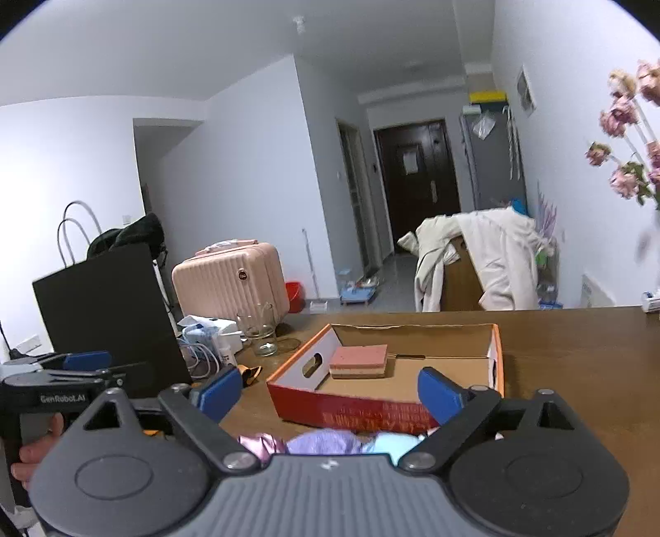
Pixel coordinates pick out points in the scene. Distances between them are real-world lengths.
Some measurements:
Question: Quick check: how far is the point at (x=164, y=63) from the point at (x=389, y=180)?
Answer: about 3.688 m

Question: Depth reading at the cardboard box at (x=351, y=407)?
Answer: about 0.384 m

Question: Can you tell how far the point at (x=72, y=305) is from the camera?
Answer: about 0.390 m

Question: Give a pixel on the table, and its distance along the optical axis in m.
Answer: (x=578, y=372), 0.387 m

